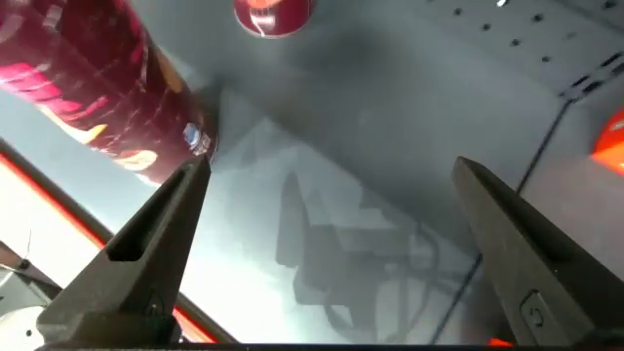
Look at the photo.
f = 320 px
Question: At what distance from the camera does pixel (216, 268) appear, in inches? Roughly is fine.
Answer: Looking through the camera, pixel (216, 268) is about 9 inches away.

Question: For the log: distance between pixel (607, 288) and pixel (147, 163), in inches? Roughly is fine.
Answer: Going straight from pixel (607, 288) to pixel (147, 163) covers 8 inches.

Question: At what distance from the camera does pixel (607, 288) appear, in inches? Roughly is fine.
Answer: From the lens, pixel (607, 288) is about 3 inches away.

Question: Give me the depth of pixel (384, 147). Report lengths in inches. Roughly is fine.
Answer: The scene depth at pixel (384, 147) is 10 inches.

Question: Camera-to-pixel (147, 163) range, in inches? Roughly is fine.
Answer: Pixel (147, 163) sits 8 inches from the camera.

